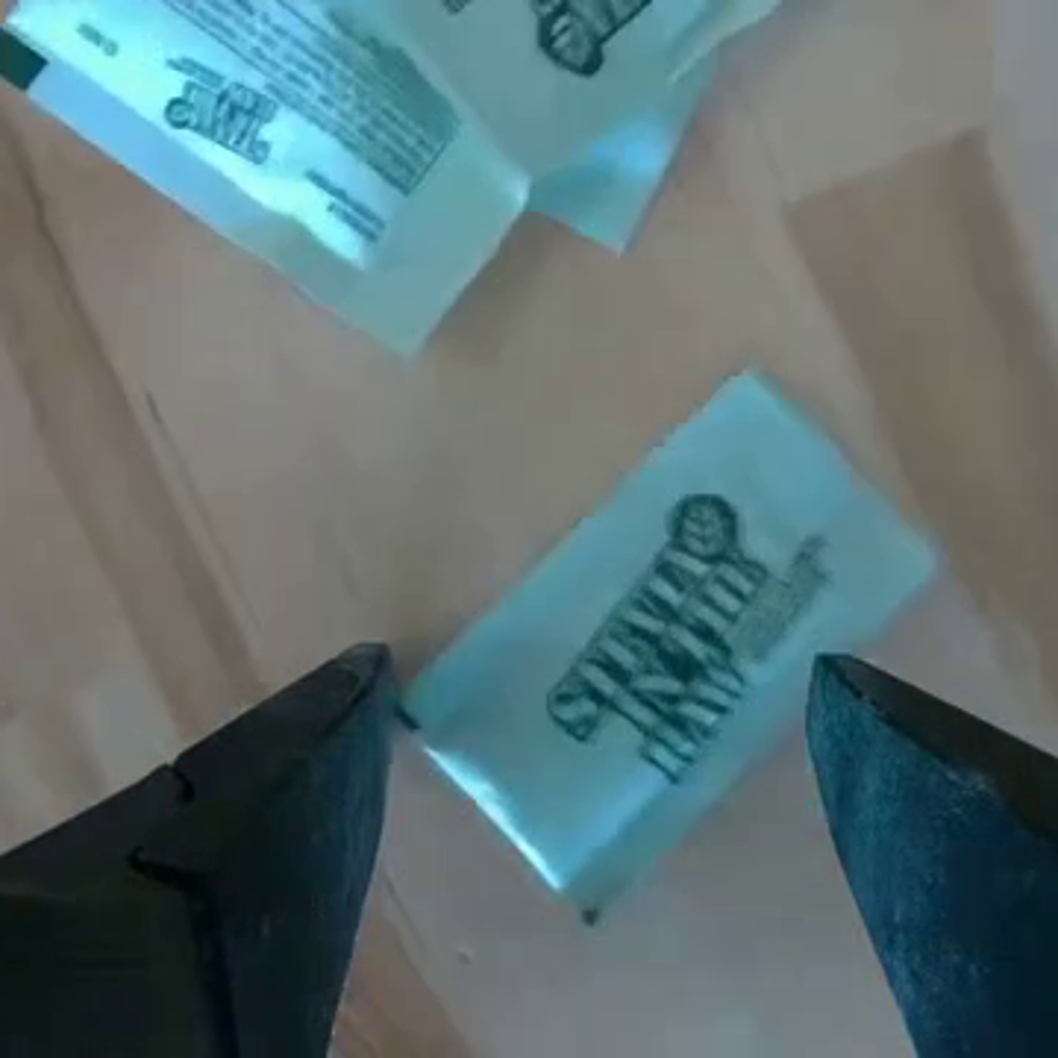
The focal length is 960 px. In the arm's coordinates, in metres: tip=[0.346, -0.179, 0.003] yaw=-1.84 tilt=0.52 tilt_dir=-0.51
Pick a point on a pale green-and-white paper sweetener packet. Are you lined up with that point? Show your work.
Pale green-and-white paper sweetener packet: pixel (265, 104)
Where the gripper would land: (609, 705)
Gap right in the image: about -0.042 m
Gap up in the image: about 0.071 m
Image right, in the arm's axes = (cos(yaw), sin(yaw)) = (cos(-1.84), sin(-1.84)) = (-0.266, -0.964)
Image up, in the arm's axes = (-sin(yaw), cos(yaw)) = (0.964, -0.266)
Move = gap right * image right + gap up * image up = -0.042 * (-0.266, -0.964) + 0.071 * (0.964, -0.266) = (0.080, 0.022) m
Target = tip + move = (0.346, -0.179) + (0.080, 0.022) = (0.426, -0.157) m
Distance to move = sqrt(0.080^2 + 0.022^2) = 0.083 m
Lined up (within 0.02 m)? 0.083 >= 0.02, so no
